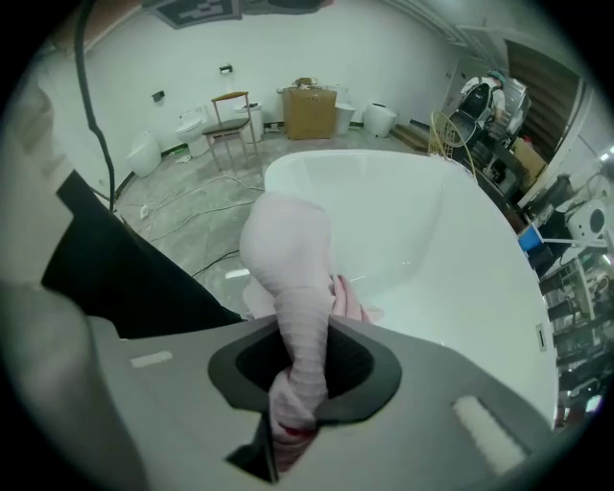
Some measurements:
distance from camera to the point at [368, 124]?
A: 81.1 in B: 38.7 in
A
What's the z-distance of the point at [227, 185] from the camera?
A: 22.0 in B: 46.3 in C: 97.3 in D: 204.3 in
B
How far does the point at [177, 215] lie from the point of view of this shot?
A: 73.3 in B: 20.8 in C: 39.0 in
C
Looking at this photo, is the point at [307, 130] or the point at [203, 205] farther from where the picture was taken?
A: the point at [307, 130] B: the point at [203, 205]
A
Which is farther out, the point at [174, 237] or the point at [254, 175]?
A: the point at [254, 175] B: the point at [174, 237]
A
